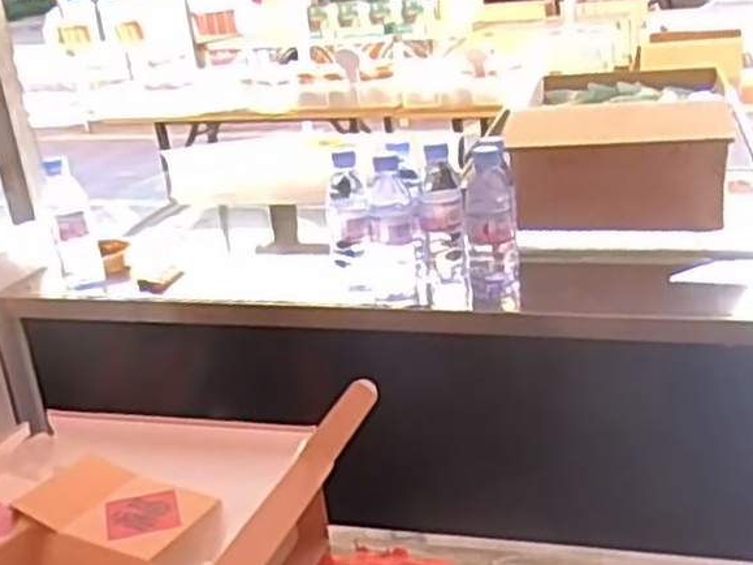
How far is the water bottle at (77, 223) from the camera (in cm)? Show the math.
Edges: (54, 157), (88, 288)
True span ~ 18.4 cm
Apparent span = sqrt((88 - 54)**2 + (288 - 157)**2) = 135 px
Focal length ~ 900 px
Distance from the camera = focal length * true span / apparent span = 900 * 18.4 / 135 = 122.7 cm
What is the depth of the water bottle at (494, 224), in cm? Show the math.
Edges: (485, 137), (496, 310)
True span ~ 21.2 cm
Apparent span = sqrt((496 - 485)**2 + (310 - 137)**2) = 173 px
Distance from the camera = focal length * true span / apparent span = 900 * 21.2 / 173 = 110.3 cm
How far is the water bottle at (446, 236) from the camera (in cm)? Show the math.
Edges: (436, 143), (450, 310)
True span ~ 21.3 cm
Apparent span = sqrt((450 - 436)**2 + (310 - 143)**2) = 168 px
Distance from the camera = focal length * true span / apparent span = 900 * 21.3 / 168 = 114.1 cm
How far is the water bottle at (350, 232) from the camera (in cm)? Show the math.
Edges: (343, 150), (353, 297)
True span ~ 18.7 cm
Apparent span = sqrt((353 - 343)**2 + (297 - 150)**2) = 147 px
Distance from the camera = focal length * true span / apparent span = 900 * 18.7 / 147 = 114.5 cm
